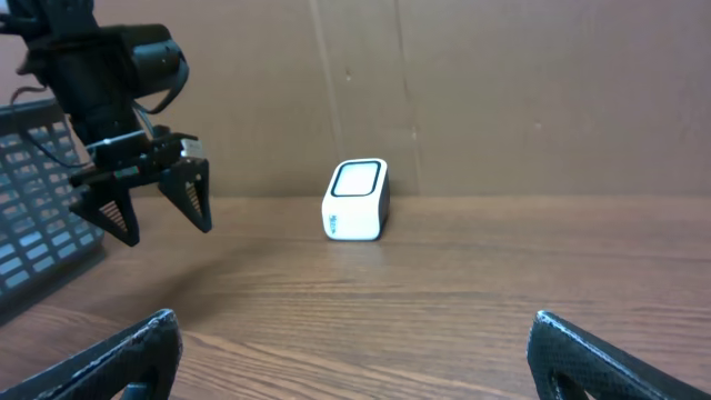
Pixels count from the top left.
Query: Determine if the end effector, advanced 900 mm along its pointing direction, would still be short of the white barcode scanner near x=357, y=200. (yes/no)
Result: No
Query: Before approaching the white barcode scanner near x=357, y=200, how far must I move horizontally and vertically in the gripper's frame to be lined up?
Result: Right 4 mm / down 152 mm
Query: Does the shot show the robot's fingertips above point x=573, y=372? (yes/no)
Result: Yes
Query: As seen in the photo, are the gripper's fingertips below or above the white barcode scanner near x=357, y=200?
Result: Below
